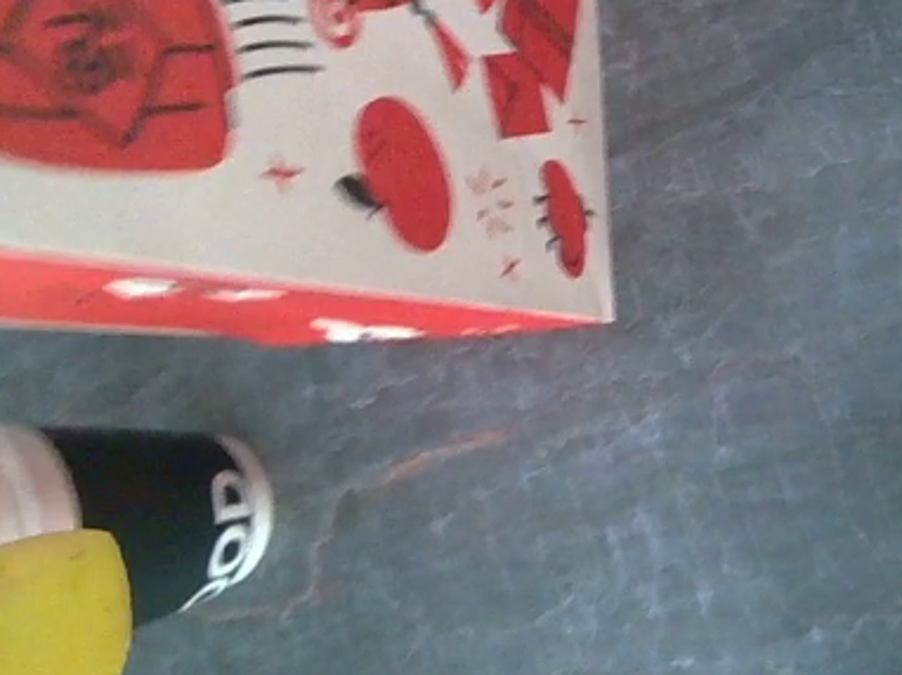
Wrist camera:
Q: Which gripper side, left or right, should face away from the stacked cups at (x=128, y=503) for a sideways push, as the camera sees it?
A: right
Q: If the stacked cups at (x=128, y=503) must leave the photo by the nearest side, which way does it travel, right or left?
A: left
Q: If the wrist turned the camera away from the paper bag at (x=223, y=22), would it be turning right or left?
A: right
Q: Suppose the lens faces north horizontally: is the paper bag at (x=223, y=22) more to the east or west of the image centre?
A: west
